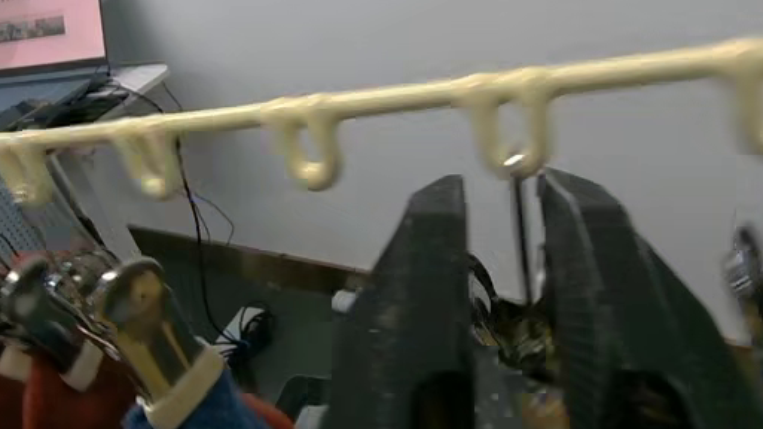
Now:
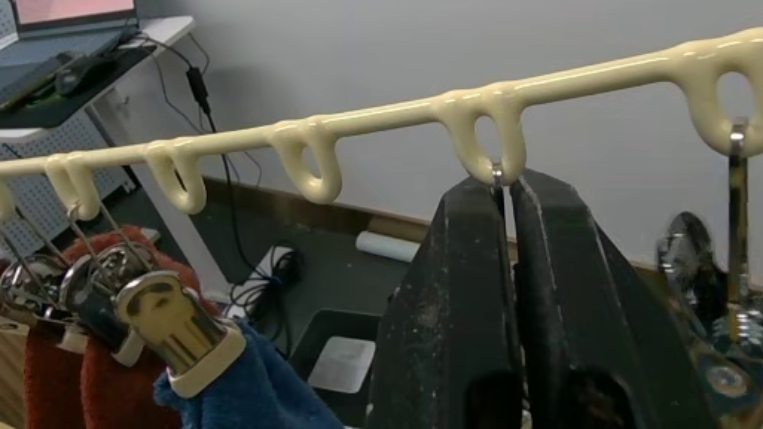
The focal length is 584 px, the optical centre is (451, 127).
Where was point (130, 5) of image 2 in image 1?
[101, 53]
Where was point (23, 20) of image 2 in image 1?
out of view
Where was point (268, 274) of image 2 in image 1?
[236, 338]
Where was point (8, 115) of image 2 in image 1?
out of view
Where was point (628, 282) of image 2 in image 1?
on the gripper
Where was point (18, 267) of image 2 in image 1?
moved
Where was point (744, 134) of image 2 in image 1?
on the gripper
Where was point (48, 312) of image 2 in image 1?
moved
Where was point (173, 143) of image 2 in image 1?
moved
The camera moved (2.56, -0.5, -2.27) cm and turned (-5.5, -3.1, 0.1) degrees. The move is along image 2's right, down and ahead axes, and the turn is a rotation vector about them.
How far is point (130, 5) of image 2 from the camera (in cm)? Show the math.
In image 1: (101, 53)
Lens distortion: small
Corrected for the turn = (101, 53) rotated by (5.5, 3.1, -0.1) degrees = (137, -1)
Disparity in x = 137 - 130 = 7 px, too small to triangulate
Estimated depth ≈ 107.1 cm
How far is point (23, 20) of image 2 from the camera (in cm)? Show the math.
In image 1: out of view, so can't triangulate
Estimated depth ≈ 117.5 cm
